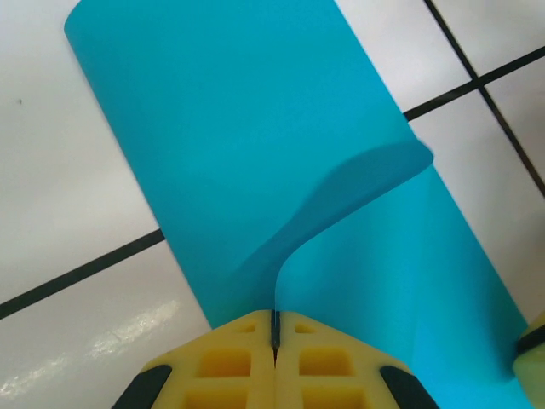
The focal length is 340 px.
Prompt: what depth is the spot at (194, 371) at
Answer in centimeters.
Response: 6.4cm.

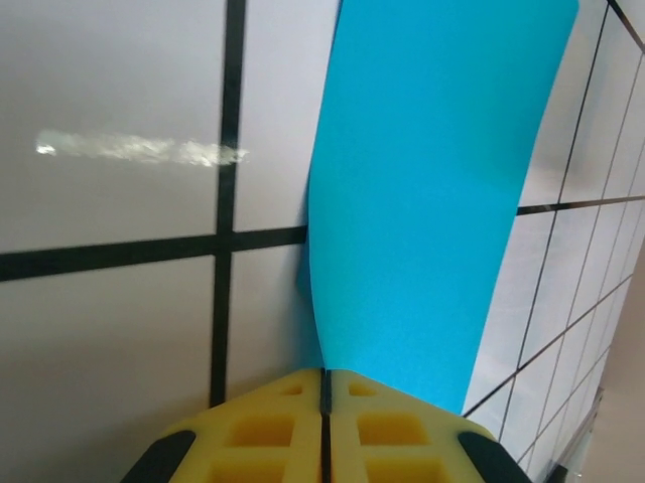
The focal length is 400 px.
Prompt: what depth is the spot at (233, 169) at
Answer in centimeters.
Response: 7.2cm.

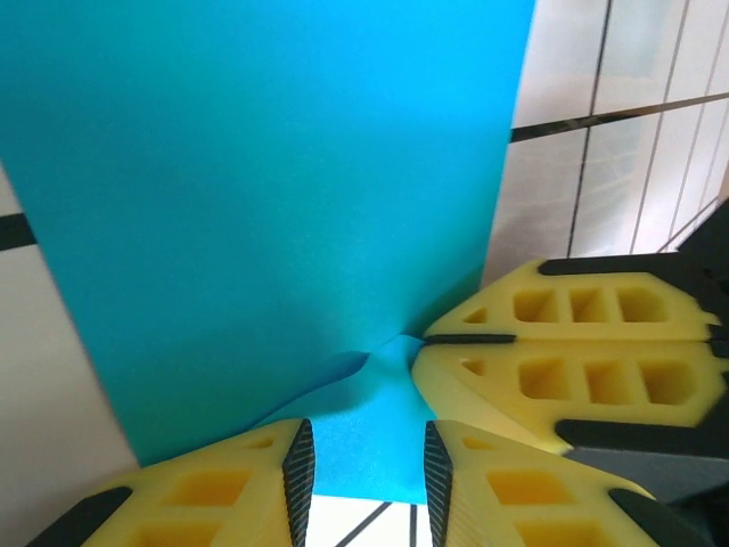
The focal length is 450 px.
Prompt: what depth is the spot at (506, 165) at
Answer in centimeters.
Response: 13.1cm.

